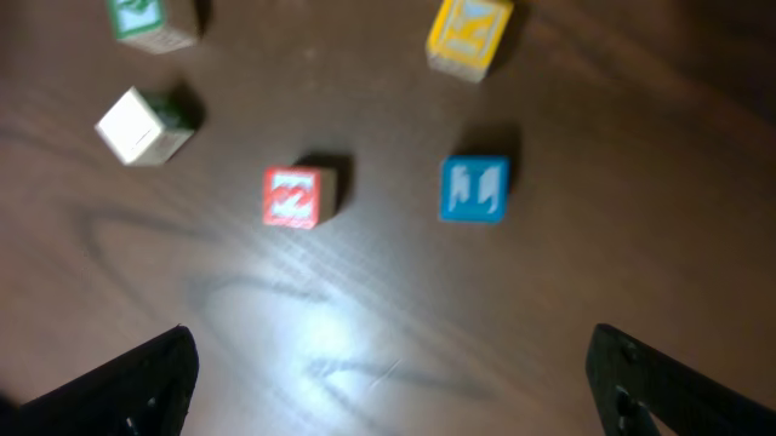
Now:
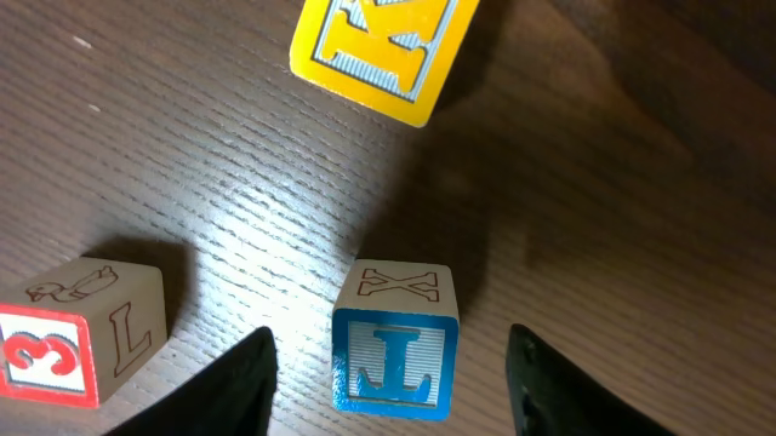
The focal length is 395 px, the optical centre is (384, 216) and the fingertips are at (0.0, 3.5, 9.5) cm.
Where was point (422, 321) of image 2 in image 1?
[488, 163]
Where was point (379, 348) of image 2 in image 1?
[466, 180]
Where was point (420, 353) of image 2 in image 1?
[486, 181]
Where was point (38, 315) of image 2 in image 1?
[293, 173]
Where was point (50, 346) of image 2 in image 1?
[297, 190]
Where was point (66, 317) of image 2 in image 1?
[308, 172]
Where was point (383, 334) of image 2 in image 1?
[468, 173]
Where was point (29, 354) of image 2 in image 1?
[285, 195]
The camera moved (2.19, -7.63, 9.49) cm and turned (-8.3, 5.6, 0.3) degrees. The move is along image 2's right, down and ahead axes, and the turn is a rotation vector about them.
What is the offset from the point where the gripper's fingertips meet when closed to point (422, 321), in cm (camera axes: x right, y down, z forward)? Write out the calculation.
Match in image 1: (488, 163)
Lens distortion: small
With the camera's turn undone = (488, 163) rotated by (8.3, -5.6, -0.3) degrees = (450, 104)
Shift in y = 104 − 321 = -217 px
Pixels from centre = 104 − 216 = -112 px
Depth = (focal length × move down − pixels from centre × move ahead) / shift = (395 × (-7.63) − (-112) × 9.49) / (-217) = (-3013.85 − (-1062.88)) / (-217) = -1950.97 / (-217) = 9.0 cm
Right of the camera = (x − centre x) × depth / focal length = (422 − 384) × 9.0 / 395 = 0.9 cm
Down from the camera = (y − centre y) × depth / focal length = (321 − 216) × 9.0 / 395 = 2.4 cm
Offset = (right, down, depth) − fingertips = (0.9, 2.4, 9.0) − (0.0, 3.5, 9.5) = (0.9, -1.1, -0.5) cm
Between the fingers? maybe
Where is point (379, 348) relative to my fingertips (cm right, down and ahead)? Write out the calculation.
Match in image 1: (466, 180)
Lens distortion: small
With the camera's turn undone = (466, 180) rotated by (8.3, -5.6, -0.3) degrees = (427, 122)
Shift in y = 122 − 348 = -226 px
Pixels from centre = 122 − 216 = -94 px
Depth = (focal length × move down − pixels from centre × move ahead) / shift = (395 × (-7.63) − (-94) × 9.49) / (-226) = (-3013.85 − (-892.06)) / (-226) = -2121.79 / (-226) = 9.4 cm
Right of the camera = (x − centre x) × depth / focal length = (379 − 384) × 9.4 / 395 = -0.1 cm
Down from the camera = (y − centre y) × depth / focal length = (348 − 216) × 9.4 / 395 = 3.1 cm
Offset = (right, down, depth) − fingertips = (-0.1, 3.1, 9.4) − (0.0, 3.5, 9.5) = (-0.1, -0.4, -0.1) cm
Between the fingers? yes
